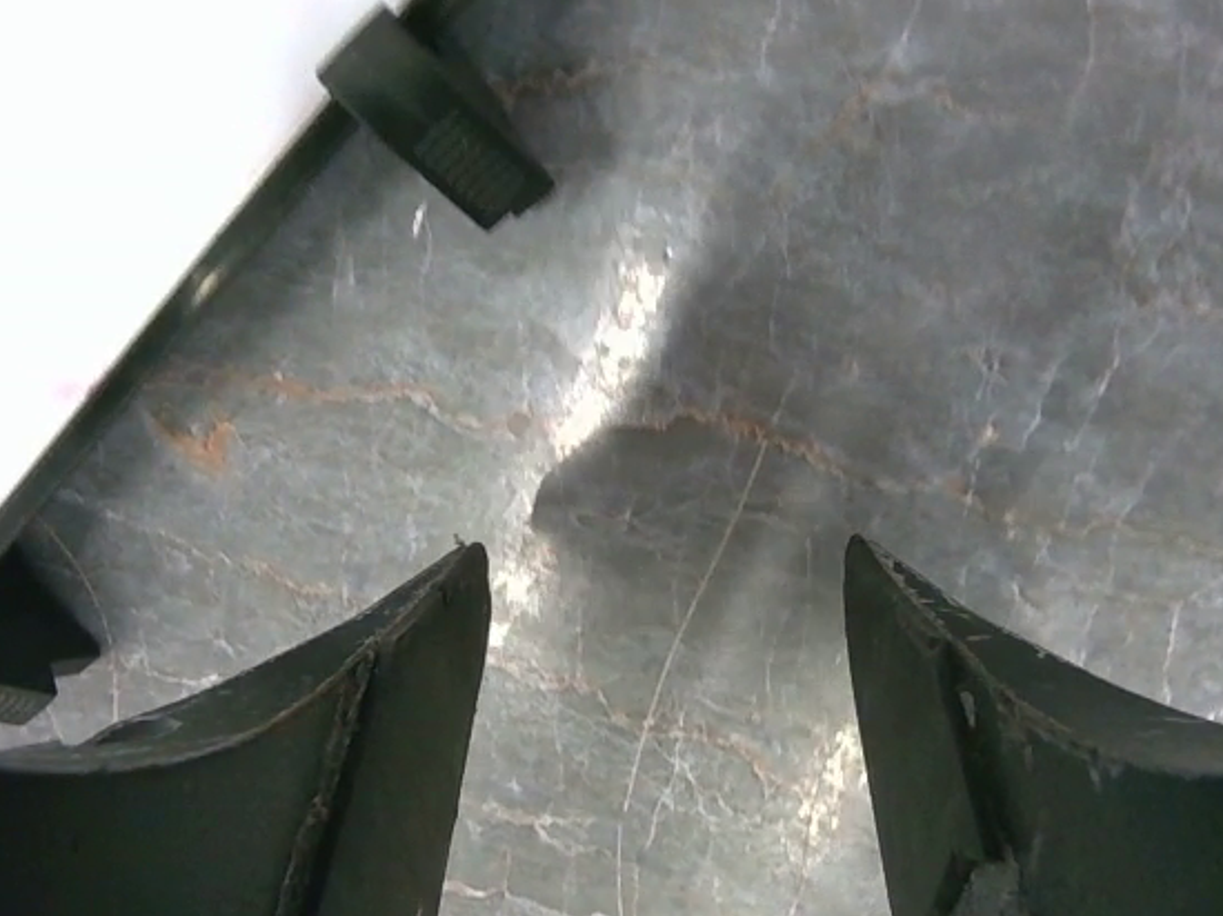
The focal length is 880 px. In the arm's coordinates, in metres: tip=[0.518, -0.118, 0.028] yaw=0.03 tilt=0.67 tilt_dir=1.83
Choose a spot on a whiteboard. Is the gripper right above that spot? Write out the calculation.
Whiteboard: at (136, 63)
Where the gripper would land: (674, 548)
Error right in the image ~ -0.066 m
Error up in the image ~ 0.078 m
Image right, in the arm's axes = (cos(yaw), sin(yaw)) = (cos(0.03), sin(0.03)) = (1.000, 0.030)
Image up, in the arm's axes = (-sin(yaw), cos(yaw)) = (-0.030, 1.000)
Move = error right * image right + error up * image up = -0.066 * (1.000, 0.030) + 0.078 * (-0.030, 1.000) = (-0.068, 0.076) m
New position = tip + move = (0.518, -0.118) + (-0.068, 0.076) = (0.450, -0.042) m
Length of the move = sqrt((-0.068)**2 + 0.076**2) = 0.102 m
Lined up (within 0.02 m)? 0.102 >= 0.02, so no
